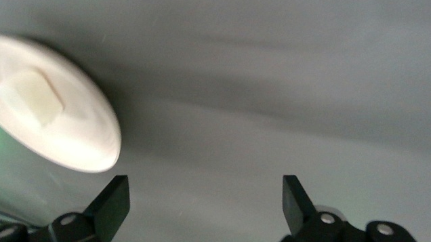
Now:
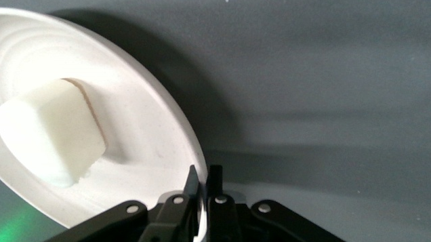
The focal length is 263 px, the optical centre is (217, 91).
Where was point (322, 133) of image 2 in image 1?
[156, 109]
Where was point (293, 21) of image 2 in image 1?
[132, 55]
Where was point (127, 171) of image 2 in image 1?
[58, 114]
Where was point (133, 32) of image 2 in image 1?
[58, 42]
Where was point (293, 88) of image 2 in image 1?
[138, 85]
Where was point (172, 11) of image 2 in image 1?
[77, 38]
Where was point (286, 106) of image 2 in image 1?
[137, 93]
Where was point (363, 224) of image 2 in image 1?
[185, 159]
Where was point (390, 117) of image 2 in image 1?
[182, 106]
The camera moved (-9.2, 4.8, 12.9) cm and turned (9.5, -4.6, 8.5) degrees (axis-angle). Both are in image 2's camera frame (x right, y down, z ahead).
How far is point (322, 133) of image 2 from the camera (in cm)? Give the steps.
Same point in image 1: (156, 109)
Lens distortion: small
Without the rotation = (156, 109) rotated by (-9.5, 4.6, -8.5) degrees = (183, 160)
Parallax in x = 183 - 322 = -139 px
Pixels from centre = 183 - 217 = -34 px
Depth = (focal length · move right - pixels from centre · move ahead) / parallax = (263 · (-9.2) - (-34) · 12.9) / (-139) = (-2419.6 - (-438.6)) / (-139) = -1981 / (-139) = 14.3 cm
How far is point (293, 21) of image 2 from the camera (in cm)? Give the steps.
Same point in image 1: (132, 55)
Lens distortion: small
Without the rotation = (132, 55) rotated by (-9.5, 4.6, -8.5) degrees = (154, 110)
Parallax in x = 154 - 293 = -139 px
Pixels from centre = 154 - 217 = -63 px
Depth = (focal length · move right - pixels from centre · move ahead) / parallax = (263 · (-9.2) - (-63) · 12.9) / (-139) = (-2419.6 - (-812.7)) / (-139) = -1606.9 / (-139) = 11.6 cm
